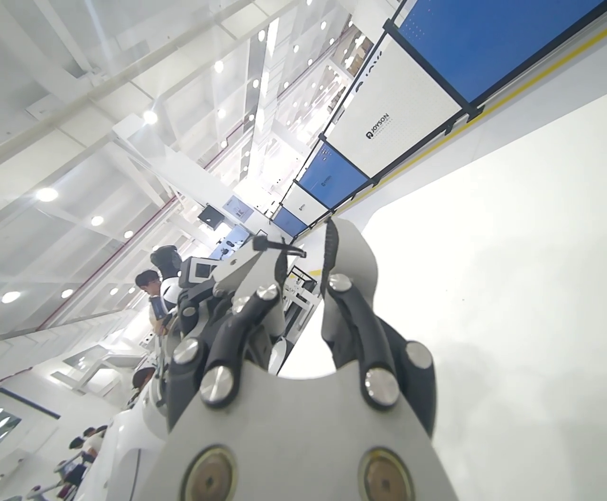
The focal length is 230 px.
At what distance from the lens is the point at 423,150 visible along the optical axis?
7.681ft

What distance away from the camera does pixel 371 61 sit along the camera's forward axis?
2.02 m

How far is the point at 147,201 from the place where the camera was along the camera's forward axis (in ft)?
22.71

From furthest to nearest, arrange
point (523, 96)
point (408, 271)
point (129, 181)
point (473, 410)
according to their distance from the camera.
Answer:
point (129, 181), point (523, 96), point (408, 271), point (473, 410)

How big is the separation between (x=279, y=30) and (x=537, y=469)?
9.10 m

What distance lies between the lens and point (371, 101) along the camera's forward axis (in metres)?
2.29

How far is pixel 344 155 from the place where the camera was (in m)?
3.06

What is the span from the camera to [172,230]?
7407mm

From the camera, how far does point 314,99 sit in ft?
23.55

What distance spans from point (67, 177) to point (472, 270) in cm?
728.4

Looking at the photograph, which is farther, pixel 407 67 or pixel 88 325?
pixel 88 325

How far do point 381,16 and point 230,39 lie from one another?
468.0cm

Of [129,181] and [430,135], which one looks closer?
[430,135]

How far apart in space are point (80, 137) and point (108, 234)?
3024mm

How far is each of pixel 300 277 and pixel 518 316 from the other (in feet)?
7.91

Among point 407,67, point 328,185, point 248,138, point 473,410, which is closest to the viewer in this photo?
point 473,410

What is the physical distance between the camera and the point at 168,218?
7.18m

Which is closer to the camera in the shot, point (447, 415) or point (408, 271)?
point (447, 415)

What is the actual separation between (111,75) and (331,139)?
19.414 feet

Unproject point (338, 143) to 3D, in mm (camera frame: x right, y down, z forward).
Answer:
(434, -1340, 2950)

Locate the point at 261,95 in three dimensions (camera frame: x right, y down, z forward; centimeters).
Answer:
(-154.5, -486.5, 708.7)

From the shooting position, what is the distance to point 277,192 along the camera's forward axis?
7.28 metres

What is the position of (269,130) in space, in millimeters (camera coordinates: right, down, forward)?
(-1300, -3818, 7386)
